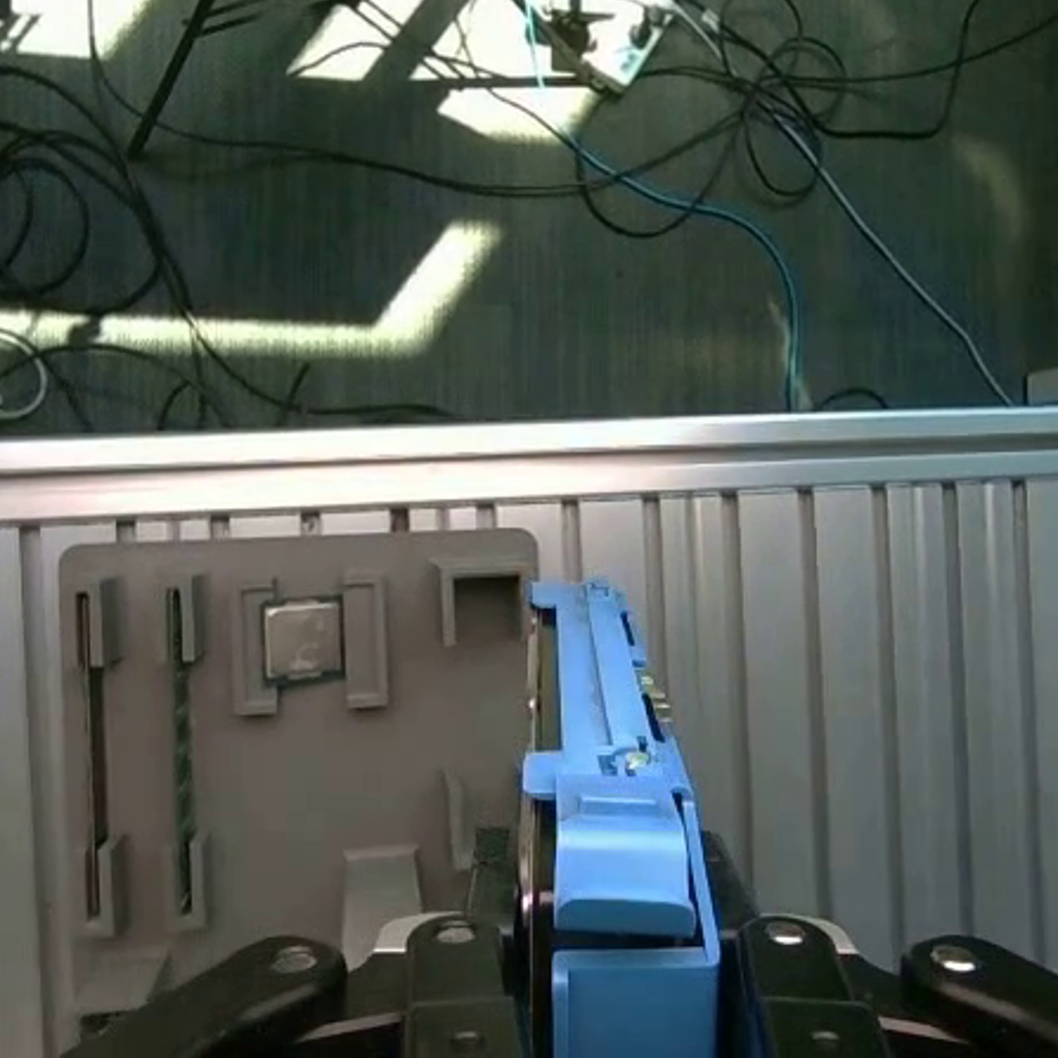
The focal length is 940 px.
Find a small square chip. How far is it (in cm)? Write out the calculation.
Location: (306, 640)
Edges: (302, 600), (302, 680)
Size in pixels = 680 - 600 = 80 px
Real size: about 3.5 cm
Depth = focal length * real size / size in pixels = 940 * 3.5 / 80 = 41.1 cm
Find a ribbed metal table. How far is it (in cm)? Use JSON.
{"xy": [931, 704], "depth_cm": 47.6}
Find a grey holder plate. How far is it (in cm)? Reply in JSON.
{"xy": [268, 725], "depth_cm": 40.9}
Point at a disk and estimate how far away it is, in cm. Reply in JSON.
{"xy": [600, 725], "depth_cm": 15.9}
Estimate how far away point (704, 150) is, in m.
1.341
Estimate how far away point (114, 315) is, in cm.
120.0
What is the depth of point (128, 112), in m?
1.204
